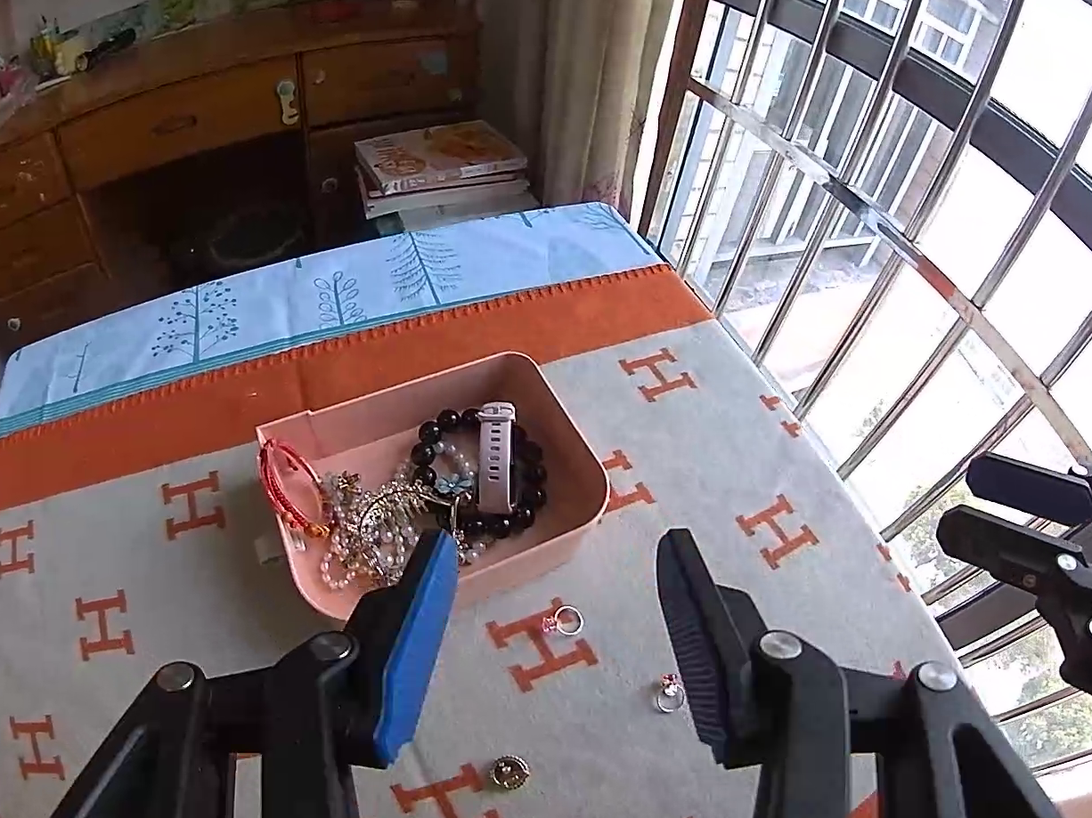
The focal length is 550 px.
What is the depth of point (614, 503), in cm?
34.3
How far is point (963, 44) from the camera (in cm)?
39.9
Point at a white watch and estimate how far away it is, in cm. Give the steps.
Pixel: (495, 417)
Edges: (495, 513), (496, 401)
Size in pixels = sqrt((496 - 495)^2 + (513 - 401)^2) = 112 px
Real size: about 6.1 cm
Distance = focal length * real size / size in pixels = 550 * 6.1 / 112 = 30.0 cm
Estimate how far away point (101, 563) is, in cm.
25.2
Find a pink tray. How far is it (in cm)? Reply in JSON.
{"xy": [367, 437], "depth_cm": 33.9}
